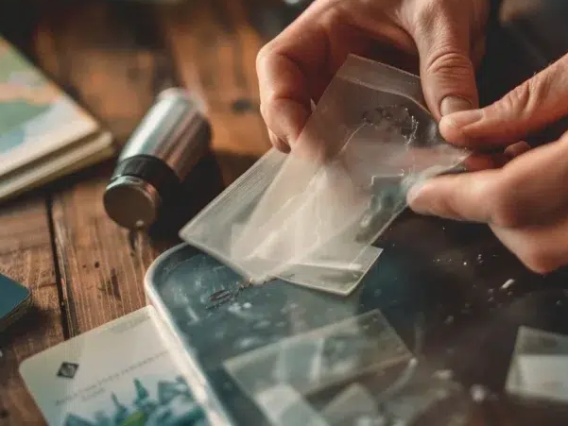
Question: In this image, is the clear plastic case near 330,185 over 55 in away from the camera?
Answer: No

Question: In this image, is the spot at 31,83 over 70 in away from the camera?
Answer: No

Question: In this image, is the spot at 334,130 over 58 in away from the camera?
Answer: No

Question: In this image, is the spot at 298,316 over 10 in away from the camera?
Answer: Yes

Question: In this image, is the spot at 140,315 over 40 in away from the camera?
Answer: No

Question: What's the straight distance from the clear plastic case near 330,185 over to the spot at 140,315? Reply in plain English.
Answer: About 4.8 in apart.

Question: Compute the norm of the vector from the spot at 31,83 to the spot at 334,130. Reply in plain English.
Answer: Straight line: 9.9 in.

